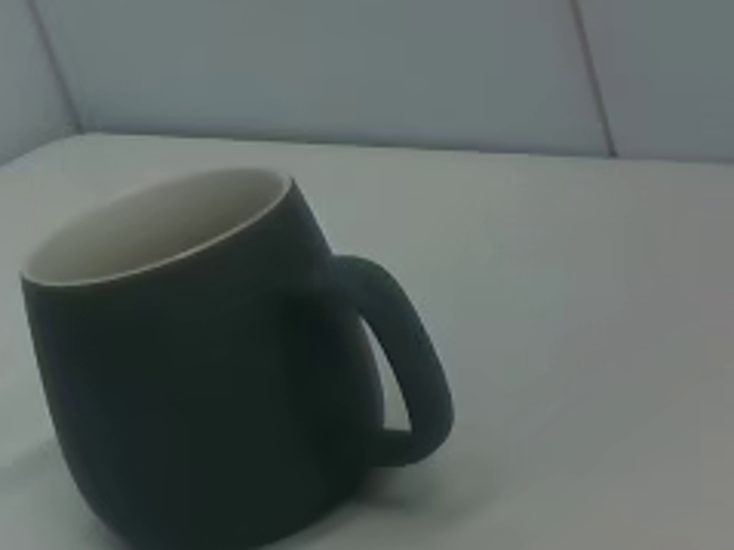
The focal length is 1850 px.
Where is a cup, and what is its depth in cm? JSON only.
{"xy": [207, 373], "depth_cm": 50.1}
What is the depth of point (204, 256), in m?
0.493
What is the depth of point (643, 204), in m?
0.664
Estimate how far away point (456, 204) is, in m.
0.728
